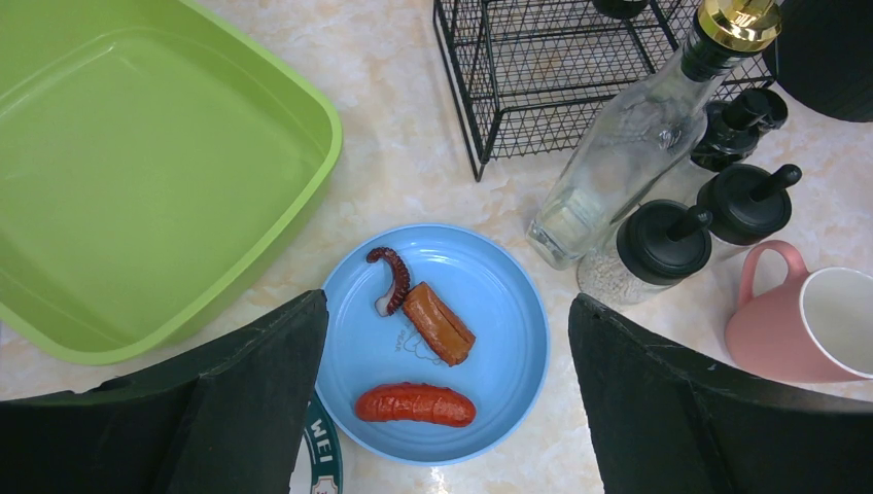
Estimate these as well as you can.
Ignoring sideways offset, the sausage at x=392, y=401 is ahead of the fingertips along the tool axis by 0.05 meters.
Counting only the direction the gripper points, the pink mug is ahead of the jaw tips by 0.08 meters.
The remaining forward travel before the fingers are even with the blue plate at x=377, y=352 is 0.09 meters.
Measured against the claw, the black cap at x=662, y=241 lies right.
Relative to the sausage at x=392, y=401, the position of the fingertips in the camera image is higher.
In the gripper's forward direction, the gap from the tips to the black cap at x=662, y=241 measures 0.13 meters.
